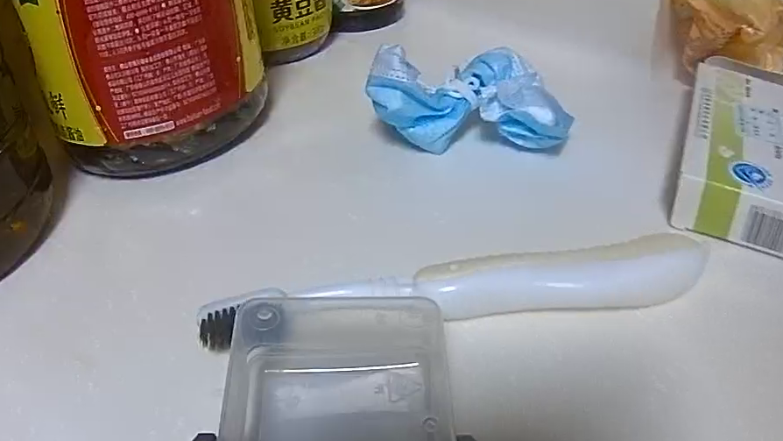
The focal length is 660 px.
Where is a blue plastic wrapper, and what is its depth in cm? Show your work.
Pixel: (495, 84)
Opposite edges: (368, 97), (558, 102)
Size in the image = sqrt((558 - 368)^2 + (102 - 97)^2) = 190 px
True size: about 8.2 cm
Depth = focal length * true size / size in the image = 660 * 8.2 / 190 = 28.5 cm
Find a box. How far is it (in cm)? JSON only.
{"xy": [753, 175], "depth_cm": 21.5}
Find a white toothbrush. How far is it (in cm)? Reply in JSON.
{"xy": [646, 270], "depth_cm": 20.5}
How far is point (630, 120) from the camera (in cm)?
29.8
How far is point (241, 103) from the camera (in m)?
0.300
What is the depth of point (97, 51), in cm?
24.8
